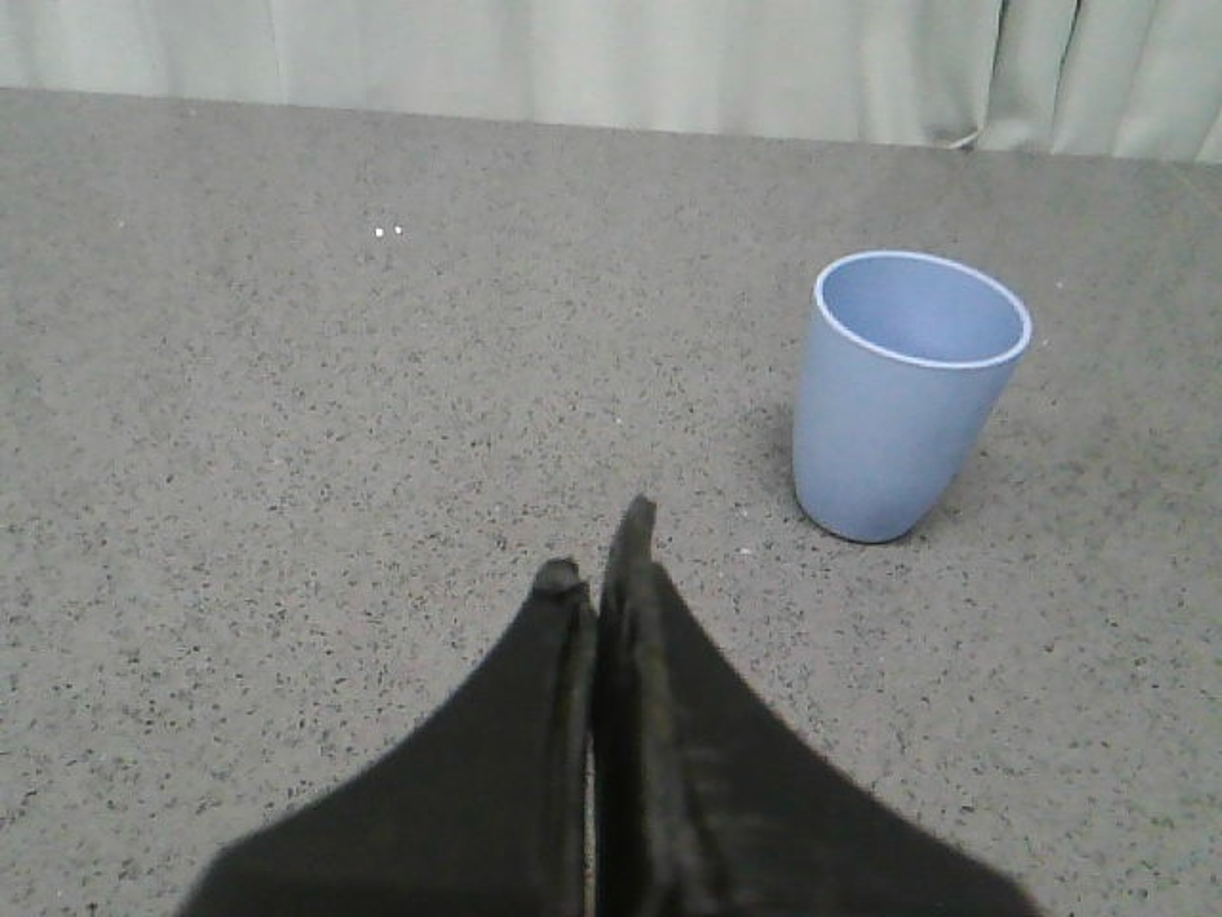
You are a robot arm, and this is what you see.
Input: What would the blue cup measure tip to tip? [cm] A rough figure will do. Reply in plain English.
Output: 12 cm.
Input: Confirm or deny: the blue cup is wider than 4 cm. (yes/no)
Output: Yes
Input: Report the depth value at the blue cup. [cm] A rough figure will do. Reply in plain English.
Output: Roughly 39 cm from the viewpoint.
